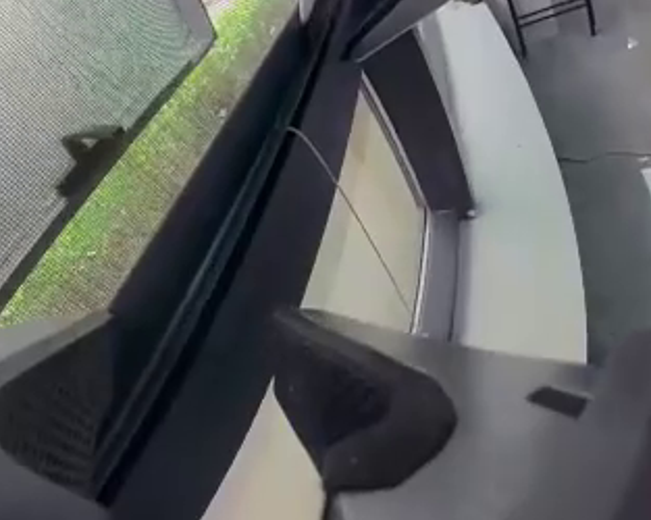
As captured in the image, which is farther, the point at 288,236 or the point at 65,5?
the point at 65,5

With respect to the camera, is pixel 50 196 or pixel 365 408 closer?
pixel 365 408

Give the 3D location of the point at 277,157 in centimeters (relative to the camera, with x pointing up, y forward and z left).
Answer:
(6.2, 18.6, 2.7)

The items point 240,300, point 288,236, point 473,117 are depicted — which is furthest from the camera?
point 473,117

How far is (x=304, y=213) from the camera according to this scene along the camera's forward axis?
221mm

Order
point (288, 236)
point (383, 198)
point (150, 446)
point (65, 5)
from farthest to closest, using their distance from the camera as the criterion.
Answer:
point (383, 198)
point (65, 5)
point (288, 236)
point (150, 446)

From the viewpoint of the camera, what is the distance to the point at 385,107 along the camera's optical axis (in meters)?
0.658

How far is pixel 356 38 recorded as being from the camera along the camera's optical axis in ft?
0.697

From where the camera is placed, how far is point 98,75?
0.321 metres

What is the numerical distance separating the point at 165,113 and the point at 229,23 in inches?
10.82

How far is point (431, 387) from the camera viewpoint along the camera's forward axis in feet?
0.209

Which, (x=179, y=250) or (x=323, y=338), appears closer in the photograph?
(x=323, y=338)

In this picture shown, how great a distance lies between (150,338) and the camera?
120 millimetres

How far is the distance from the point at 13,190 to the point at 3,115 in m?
0.100

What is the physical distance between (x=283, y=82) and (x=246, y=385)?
0.197 meters

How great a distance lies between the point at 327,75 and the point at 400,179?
61.2 cm

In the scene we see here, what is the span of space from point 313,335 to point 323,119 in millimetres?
202

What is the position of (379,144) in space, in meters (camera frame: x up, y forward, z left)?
(0.261, 0.743, -0.138)

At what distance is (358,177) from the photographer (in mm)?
698

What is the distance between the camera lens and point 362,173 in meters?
0.710

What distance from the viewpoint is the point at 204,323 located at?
14.0 cm

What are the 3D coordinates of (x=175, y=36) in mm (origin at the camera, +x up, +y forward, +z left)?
(424, 448, 258)
